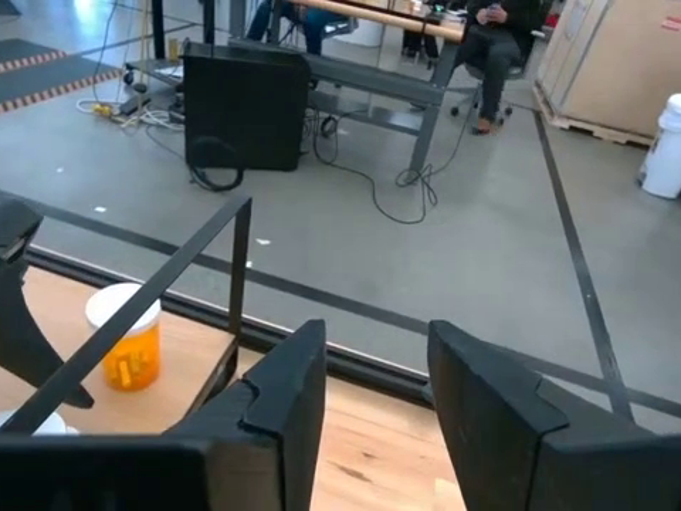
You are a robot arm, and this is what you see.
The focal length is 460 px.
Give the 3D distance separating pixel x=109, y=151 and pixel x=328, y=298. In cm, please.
147.8
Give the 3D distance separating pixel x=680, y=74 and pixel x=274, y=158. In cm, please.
331.0
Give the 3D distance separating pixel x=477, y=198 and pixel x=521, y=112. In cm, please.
190.2
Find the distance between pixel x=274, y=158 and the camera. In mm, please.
2348
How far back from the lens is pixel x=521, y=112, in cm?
408.7
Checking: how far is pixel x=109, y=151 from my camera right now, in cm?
236.6
